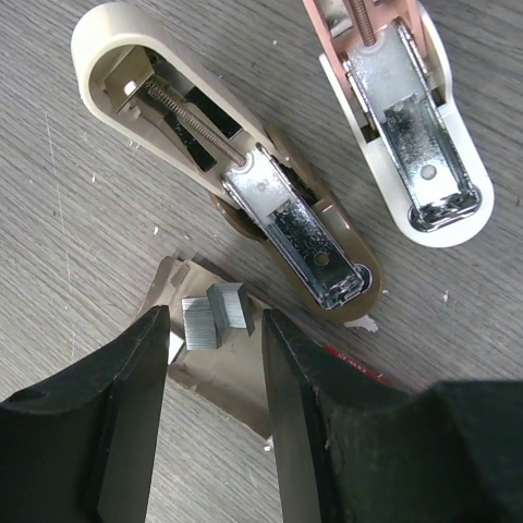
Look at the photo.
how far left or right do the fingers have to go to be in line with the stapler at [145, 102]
Left: 1.7cm
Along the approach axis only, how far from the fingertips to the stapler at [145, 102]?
Around 1.8cm
